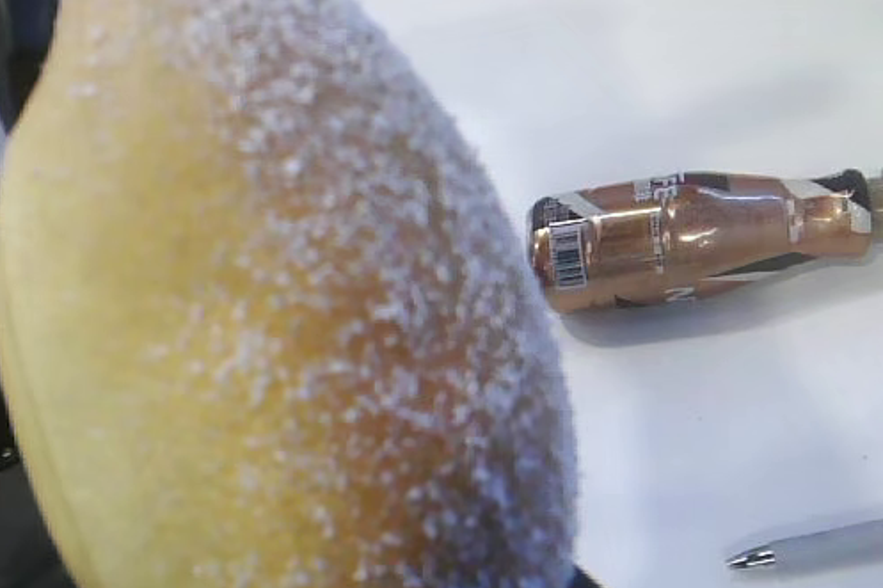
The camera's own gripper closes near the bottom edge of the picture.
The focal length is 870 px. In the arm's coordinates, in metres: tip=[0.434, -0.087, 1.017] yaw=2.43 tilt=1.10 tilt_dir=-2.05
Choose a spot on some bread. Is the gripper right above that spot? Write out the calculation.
Bread: at (285, 389)
Where the gripper would land: (312, 571)
Error right in the picture ≈ 0.018 m, ignoring height (the point only appears left of the landing spot because of the viewpoint)
Error up in the picture ≈ -0.004 m
Picture right, in the arm's axes = (cos(yaw), sin(yaw)) = (cos(2.43), sin(2.43)) = (-0.757, 0.653)
Picture up, in the arm's axes = (-sin(yaw), cos(yaw)) = (-0.653, -0.757)
Move = error right × picture right + error up × picture up = 0.018 × (-0.757, 0.653) + (-0.004) × (-0.653, -0.757) = (-0.011, 0.015) m
New position = tip + move = (0.434, -0.087) + (-0.011, 0.015) = (0.423, -0.072) m
Length of the move = √((-0.011)² + 0.015²) = 0.019 m
Lined up (within 0.02 m)? 0.019 < 0.02, so yes
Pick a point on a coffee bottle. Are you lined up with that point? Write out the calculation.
Coffee bottle: at (692, 237)
Where the gripper would land: (312, 571)
Error right in the picture ≈ 0.091 m
Error up in the picture ≈ 0.224 m
Picture right, in the arm's axes = (cos(yaw), sin(yaw)) = (cos(2.43), sin(2.43)) = (-0.757, 0.653)
Picture up, in the arm's axes = (-sin(yaw), cos(yaw)) = (-0.653, -0.757)
Move = error right × picture right + error up × picture up = 0.091 × (-0.757, 0.653) + 0.224 × (-0.653, -0.757) = (-0.215, -0.110) m
New position = tip + move = (0.434, -0.087) + (-0.215, -0.110) = (0.219, -0.197) m
Length of the move = √((-0.215)² + (-0.110)²) = 0.242 m
Lined up (within 0.02 m)? 0.242 ≥ 0.02, so no
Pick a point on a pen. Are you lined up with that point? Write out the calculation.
Pen: at (816, 549)
Where the gripper would land: (312, 571)
Error right in the picture ≈ 0.097 m
Error up in the picture ≈ 0.086 m
Picture right, in the arm's axes = (cos(yaw), sin(yaw)) = (cos(2.43), sin(2.43)) = (-0.757, 0.653)
Picture up, in the arm's axes = (-sin(yaw), cos(yaw)) = (-0.653, -0.757)
Move = error right × picture right + error up × picture up = 0.097 × (-0.757, 0.653) + 0.086 × (-0.653, -0.757) = (-0.130, -0.002) m
New position = tip + move = (0.434, -0.087) + (-0.130, -0.002) = (0.304, -0.089) m
Length of the move = √((-0.130)² + (-0.002)²) = 0.130 m
Lined up (within 0.02 m)? 0.130 ≥ 0.02, so no
